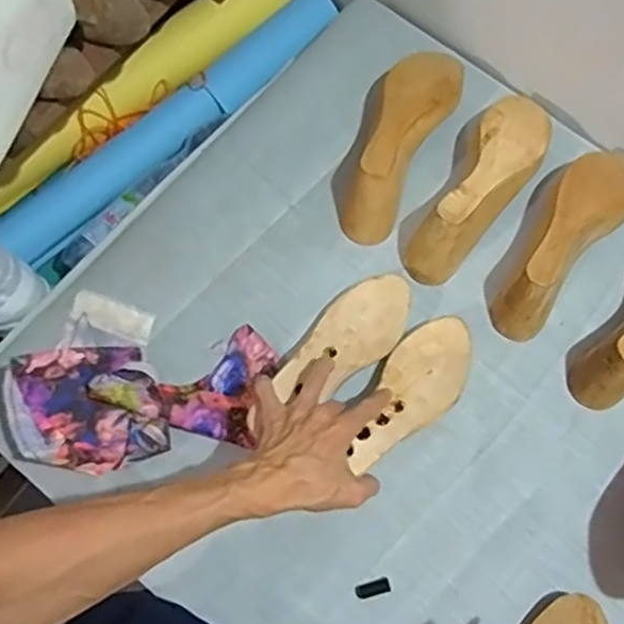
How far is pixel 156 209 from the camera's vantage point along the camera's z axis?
0.82 meters

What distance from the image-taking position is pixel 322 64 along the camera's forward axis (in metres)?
0.87

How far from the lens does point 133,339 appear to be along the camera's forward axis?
76.6 centimetres

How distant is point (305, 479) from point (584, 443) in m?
0.32

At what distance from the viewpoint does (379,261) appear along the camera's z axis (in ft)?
2.59

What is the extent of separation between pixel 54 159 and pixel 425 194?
0.52 metres

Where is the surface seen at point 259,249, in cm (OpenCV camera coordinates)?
(-5.7, -6.9, 79.5)

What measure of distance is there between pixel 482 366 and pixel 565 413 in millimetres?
100

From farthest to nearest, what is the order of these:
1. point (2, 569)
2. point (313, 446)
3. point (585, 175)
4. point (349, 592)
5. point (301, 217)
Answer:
point (301, 217), point (585, 175), point (349, 592), point (313, 446), point (2, 569)

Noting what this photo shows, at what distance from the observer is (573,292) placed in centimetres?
75.1

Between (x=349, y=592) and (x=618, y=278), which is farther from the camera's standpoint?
(x=618, y=278)

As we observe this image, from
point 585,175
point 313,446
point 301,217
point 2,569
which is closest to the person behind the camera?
point 2,569

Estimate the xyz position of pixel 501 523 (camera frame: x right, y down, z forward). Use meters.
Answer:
(0.194, 0.217, 0.674)

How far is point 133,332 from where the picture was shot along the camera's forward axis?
0.77 m

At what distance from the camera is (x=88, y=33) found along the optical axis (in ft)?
2.64

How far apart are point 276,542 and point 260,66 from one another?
24.95 inches

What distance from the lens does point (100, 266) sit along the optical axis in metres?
0.80

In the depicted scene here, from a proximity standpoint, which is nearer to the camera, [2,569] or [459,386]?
[2,569]

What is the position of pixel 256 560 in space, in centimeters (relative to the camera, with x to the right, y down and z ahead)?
(-5.5, 24.9, 67.4)

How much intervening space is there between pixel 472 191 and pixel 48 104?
0.47 metres

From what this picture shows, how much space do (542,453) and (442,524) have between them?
0.422 feet

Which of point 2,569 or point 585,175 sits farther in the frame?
point 585,175

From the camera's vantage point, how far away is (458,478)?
0.69 m
